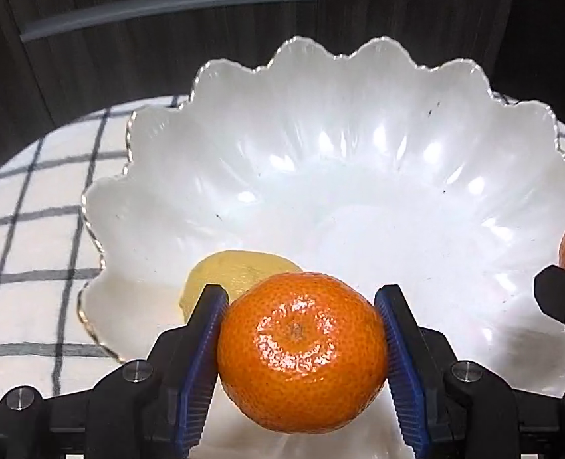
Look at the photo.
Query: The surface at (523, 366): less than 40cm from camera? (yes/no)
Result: yes
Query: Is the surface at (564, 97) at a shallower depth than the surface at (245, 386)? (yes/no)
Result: no
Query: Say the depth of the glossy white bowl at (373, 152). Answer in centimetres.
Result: 28cm
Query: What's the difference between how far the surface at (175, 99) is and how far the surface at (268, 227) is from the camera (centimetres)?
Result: 9cm
